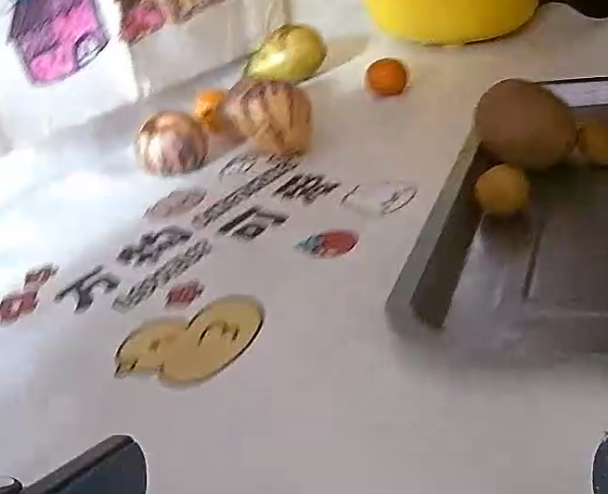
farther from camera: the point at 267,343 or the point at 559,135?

point at 559,135

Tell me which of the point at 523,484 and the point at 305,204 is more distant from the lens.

point at 305,204

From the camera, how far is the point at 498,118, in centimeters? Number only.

38.1

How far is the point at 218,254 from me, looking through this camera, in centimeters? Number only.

37.6

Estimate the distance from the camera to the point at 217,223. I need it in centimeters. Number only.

40.9

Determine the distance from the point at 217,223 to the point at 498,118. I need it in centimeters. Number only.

17.4

